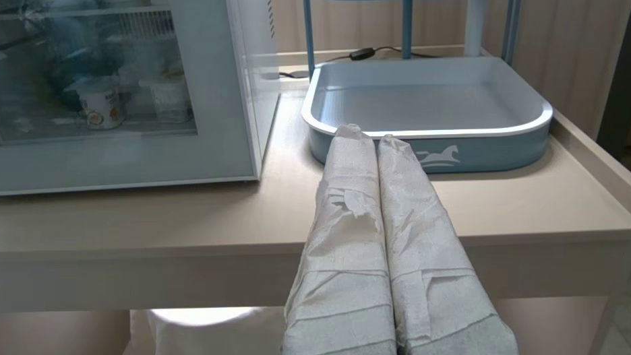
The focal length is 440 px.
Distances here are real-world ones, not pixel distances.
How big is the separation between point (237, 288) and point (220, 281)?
0.069ft

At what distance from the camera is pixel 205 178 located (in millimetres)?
549

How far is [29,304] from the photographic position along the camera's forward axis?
0.538 meters

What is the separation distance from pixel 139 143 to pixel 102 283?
165 millimetres

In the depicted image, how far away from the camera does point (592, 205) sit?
18.66 inches

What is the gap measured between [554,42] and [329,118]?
2.119 feet

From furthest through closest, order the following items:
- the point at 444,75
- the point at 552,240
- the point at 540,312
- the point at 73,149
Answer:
the point at 444,75, the point at 540,312, the point at 73,149, the point at 552,240

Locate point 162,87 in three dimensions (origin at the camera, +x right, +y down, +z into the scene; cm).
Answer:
(-19.8, -11.8, 58.5)

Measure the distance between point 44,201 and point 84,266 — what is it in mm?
136

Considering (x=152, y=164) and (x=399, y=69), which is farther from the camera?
(x=399, y=69)

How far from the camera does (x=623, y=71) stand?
78.77 inches

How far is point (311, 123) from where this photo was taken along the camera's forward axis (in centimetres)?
58.7

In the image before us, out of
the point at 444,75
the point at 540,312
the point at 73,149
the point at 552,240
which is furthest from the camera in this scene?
the point at 444,75

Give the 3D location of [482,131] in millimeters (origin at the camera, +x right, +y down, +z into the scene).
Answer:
(204, -56, 524)

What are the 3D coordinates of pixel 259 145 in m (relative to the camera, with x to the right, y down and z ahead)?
(-0.069, -0.040, 0.556)

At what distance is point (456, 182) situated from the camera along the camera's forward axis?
1.759 ft

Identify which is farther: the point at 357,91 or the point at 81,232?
the point at 357,91

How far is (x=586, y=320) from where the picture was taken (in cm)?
55.4

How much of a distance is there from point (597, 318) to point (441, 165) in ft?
0.909

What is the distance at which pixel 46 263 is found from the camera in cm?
49.3

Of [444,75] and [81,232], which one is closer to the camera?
[81,232]

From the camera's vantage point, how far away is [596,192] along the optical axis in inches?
19.39

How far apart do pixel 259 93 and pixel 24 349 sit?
536 mm
